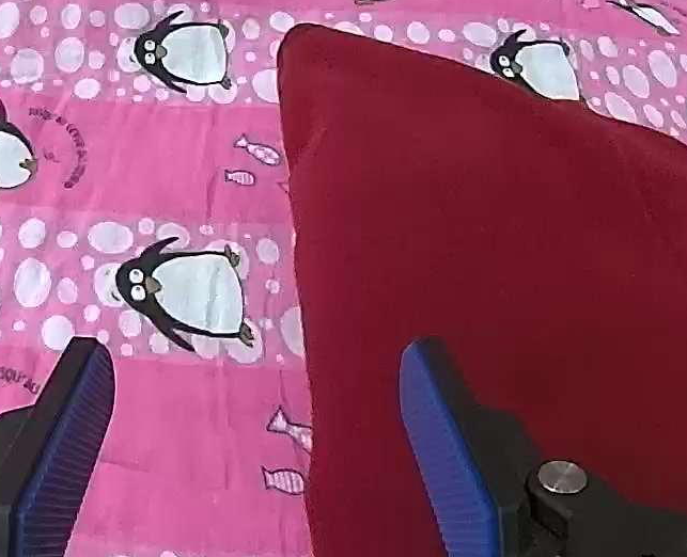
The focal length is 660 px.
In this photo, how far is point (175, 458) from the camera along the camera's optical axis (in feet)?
0.70

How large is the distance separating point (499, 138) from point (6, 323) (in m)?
0.20

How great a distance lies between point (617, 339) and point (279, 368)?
0.12 metres

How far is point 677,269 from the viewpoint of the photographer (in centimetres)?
21.4

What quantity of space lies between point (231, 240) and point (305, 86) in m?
0.07

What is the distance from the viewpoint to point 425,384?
0.357ft

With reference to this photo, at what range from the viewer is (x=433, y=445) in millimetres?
102

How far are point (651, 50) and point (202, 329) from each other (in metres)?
0.30

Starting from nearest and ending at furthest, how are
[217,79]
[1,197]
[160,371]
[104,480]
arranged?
[104,480]
[160,371]
[1,197]
[217,79]

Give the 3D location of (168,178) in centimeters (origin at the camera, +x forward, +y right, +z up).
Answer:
(28.4, -7.8, 4.4)

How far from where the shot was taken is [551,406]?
177 millimetres

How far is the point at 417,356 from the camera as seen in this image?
0.11 metres

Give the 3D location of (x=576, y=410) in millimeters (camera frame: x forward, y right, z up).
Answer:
(177, 66, -39)

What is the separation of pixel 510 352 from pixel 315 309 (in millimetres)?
58

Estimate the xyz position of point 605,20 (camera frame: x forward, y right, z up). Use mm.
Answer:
(352, 162, 148)

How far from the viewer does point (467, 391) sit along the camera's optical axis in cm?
10.4

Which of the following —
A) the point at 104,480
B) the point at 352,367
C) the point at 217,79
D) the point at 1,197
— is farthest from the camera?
the point at 217,79

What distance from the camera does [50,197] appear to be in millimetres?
265

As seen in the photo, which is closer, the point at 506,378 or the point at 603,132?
the point at 506,378

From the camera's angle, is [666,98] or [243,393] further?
[666,98]

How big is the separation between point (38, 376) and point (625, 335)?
0.20 m

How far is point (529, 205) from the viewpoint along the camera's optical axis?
218 millimetres

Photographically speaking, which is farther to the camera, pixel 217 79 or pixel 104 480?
pixel 217 79
